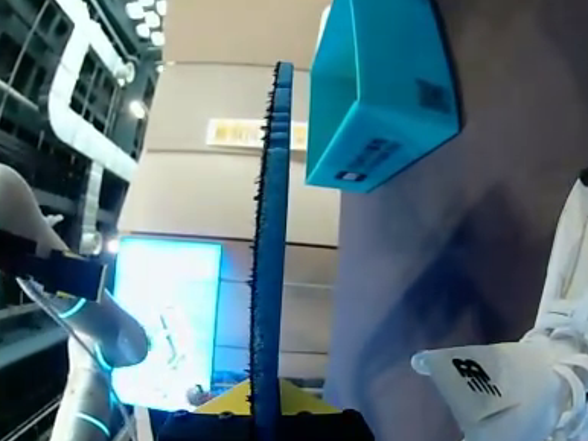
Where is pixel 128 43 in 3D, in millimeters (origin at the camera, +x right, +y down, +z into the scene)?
(-3339, -3917, 5417)

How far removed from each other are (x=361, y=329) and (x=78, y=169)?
6.680 metres

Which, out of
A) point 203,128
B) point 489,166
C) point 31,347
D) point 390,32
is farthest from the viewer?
point 31,347

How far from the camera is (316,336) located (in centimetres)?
194.6

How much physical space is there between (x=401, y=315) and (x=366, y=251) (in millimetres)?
216

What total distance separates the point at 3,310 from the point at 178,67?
496.9cm

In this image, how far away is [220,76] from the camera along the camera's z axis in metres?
2.301

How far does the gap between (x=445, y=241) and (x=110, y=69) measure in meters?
7.012

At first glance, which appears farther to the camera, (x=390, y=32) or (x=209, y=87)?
(x=209, y=87)

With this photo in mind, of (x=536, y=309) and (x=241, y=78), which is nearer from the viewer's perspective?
(x=536, y=309)

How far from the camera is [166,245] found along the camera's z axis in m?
1.758

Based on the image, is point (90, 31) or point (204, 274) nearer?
point (204, 274)

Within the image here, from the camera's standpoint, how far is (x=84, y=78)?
480.2cm

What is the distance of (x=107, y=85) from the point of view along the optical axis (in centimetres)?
559.2

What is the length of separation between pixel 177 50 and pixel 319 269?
1994 millimetres

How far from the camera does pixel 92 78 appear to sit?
5.047m

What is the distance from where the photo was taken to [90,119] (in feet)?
17.494

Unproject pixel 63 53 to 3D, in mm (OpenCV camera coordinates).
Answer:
(-3589, -2896, 3696)

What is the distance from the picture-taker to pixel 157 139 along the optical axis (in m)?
2.155

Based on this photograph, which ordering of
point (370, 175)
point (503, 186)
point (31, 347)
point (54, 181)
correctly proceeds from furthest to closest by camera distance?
point (54, 181) > point (31, 347) > point (370, 175) > point (503, 186)

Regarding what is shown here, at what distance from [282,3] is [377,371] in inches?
86.63

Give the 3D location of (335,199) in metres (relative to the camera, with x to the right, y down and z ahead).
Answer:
(0.274, -0.137, 2.096)

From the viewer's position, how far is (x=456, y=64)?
1.178ft
